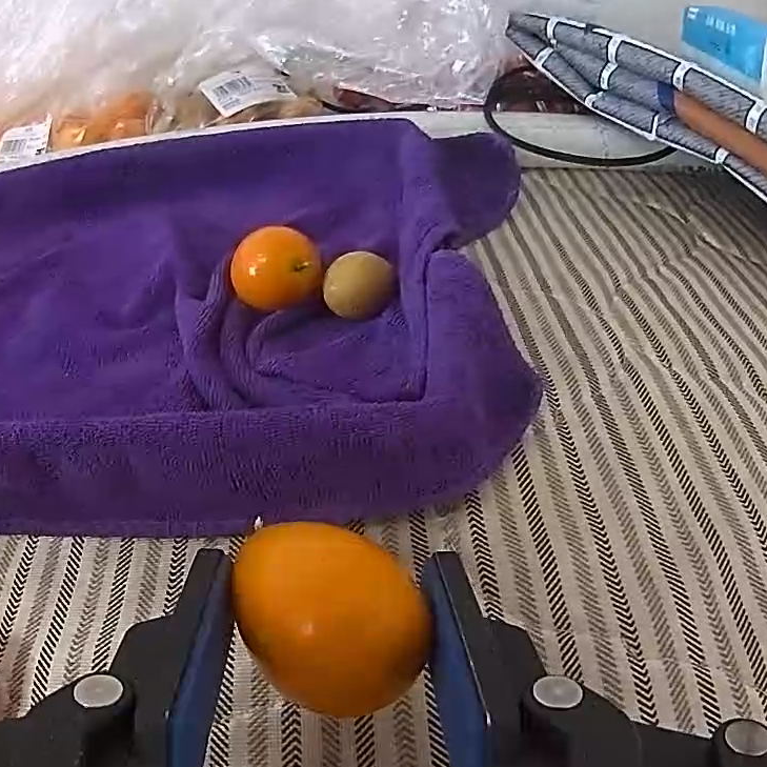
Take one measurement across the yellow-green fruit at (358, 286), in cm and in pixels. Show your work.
True size ≈ 2.3 cm
Opposite edges: (358, 251), (358, 320)
Size in pixels = 320 - 251 = 69 px
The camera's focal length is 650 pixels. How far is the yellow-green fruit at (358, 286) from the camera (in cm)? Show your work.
Depth = focal length × true size / size in pixels = 650 × 2.3 / 69 = 21.7 cm
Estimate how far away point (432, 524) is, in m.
0.167
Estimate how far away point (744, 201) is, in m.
0.291
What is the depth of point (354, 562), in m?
0.108
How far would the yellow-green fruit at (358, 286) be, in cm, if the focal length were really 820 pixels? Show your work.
Depth = focal length × true size / size in pixels = 820 × 2.3 / 69 = 27.3 cm
